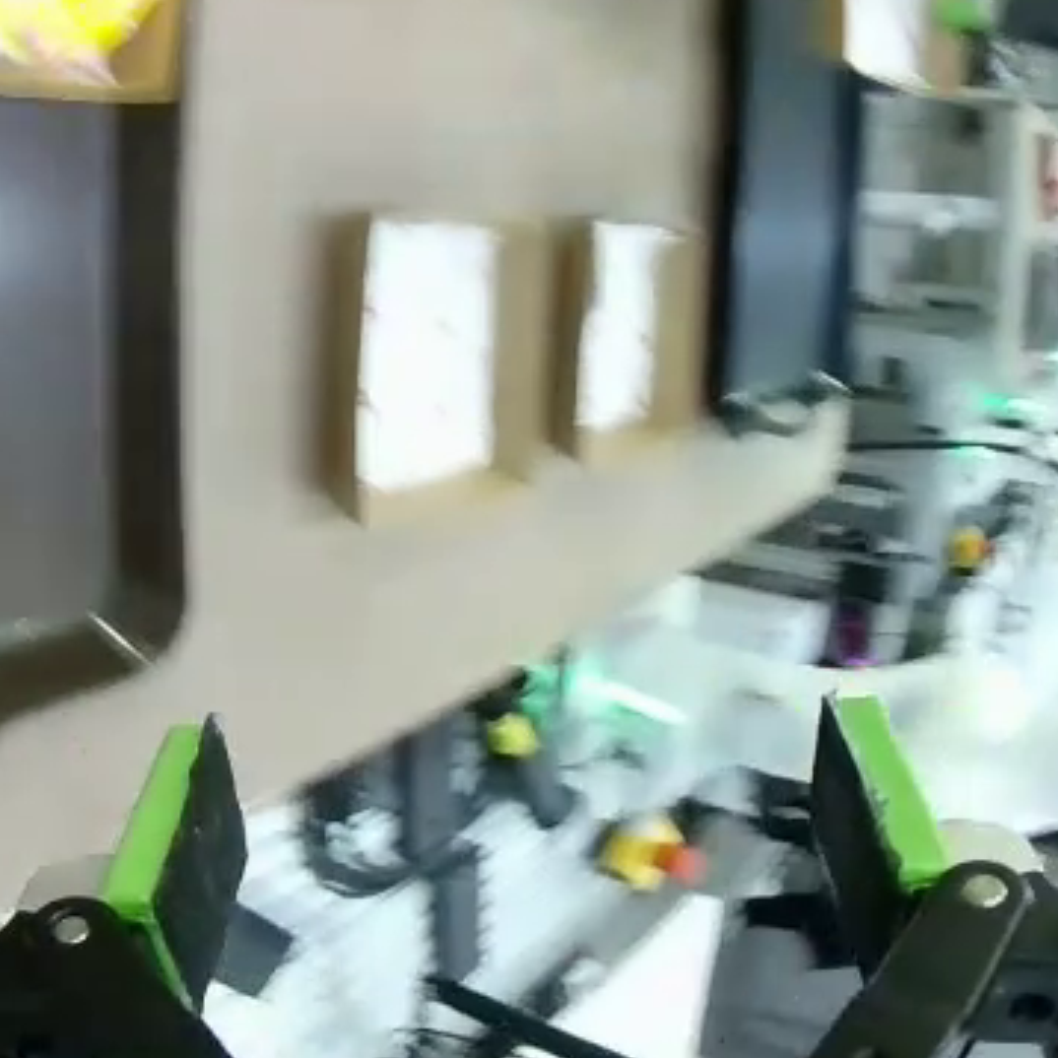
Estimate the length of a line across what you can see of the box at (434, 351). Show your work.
True size ≈ 15.1 cm
Endpoints: (431, 516), (437, 221)
Apparent size = √((437 − 431)² + (516 − 221)²) = 295 px
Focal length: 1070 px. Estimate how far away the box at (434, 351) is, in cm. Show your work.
Distance = focal length × true size ÷ apparent size = 1070 × 15.1 ÷ 295 = 54.8 cm
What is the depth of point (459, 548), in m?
0.578
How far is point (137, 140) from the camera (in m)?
0.368
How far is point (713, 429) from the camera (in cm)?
81.2
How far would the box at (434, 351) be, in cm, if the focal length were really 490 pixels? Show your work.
Distance = focal length × true size ÷ apparent size = 490 × 15.1 ÷ 295 = 25.1 cm
